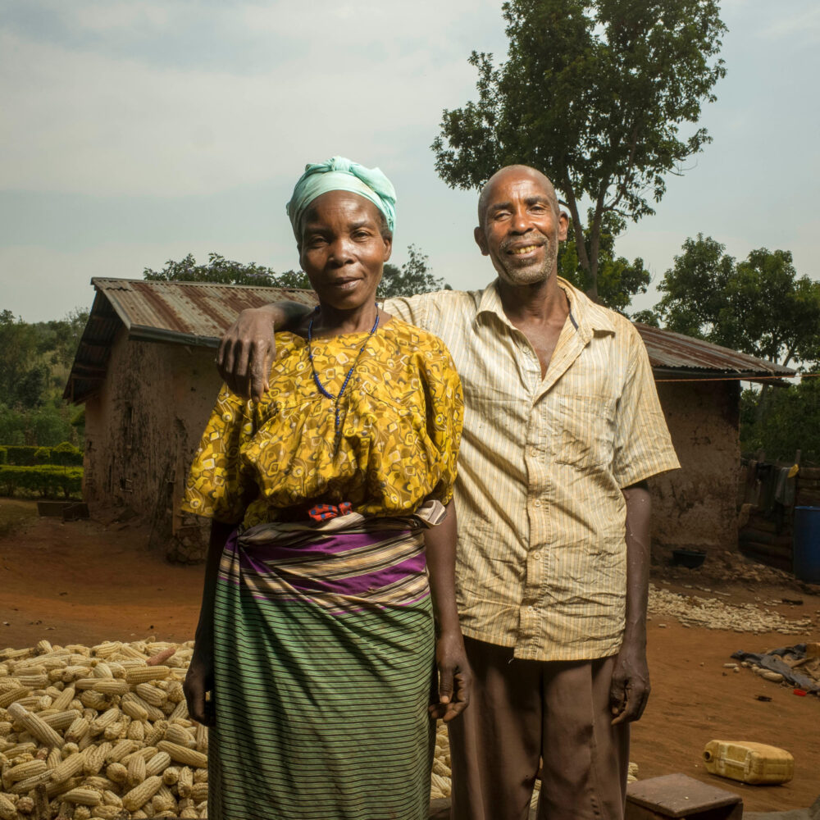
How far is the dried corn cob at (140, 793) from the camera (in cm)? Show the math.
Edges: (125, 809), (159, 776)
Physical span ≈ 18.2 cm
Span in pixels = √((159 - 125)² + (809 - 776)²) = 47 px
Focal length ≈ 790 px
Depth = focal length × physical span / span in pixels = 790 × 18.2 / 47 = 305.9 cm
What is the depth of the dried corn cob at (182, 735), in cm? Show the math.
Edges: (164, 732), (196, 744)
Physical span ≈ 14.2 cm
Span in pixels = √((196 - 164)² + (744 - 732)²) = 34 px
Depth = focal length × physical span / span in pixels = 790 × 14.2 / 34 = 329.9 cm
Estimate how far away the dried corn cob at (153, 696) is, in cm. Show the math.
Edges: (135, 686), (166, 702)
Physical span ≈ 15.7 cm
Span in pixels = √((166 - 135)² + (702 - 686)²) = 35 px
Depth = focal length × physical span / span in pixels = 790 × 15.7 / 35 = 354.4 cm
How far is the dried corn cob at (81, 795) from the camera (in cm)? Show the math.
Edges: (61, 795), (101, 801)
Physical span ≈ 15.2 cm
Span in pixels = √((101 - 61)² + (801 - 795)²) = 40 px
Depth = focal length × physical span / span in pixels = 790 × 15.2 / 40 = 300.2 cm
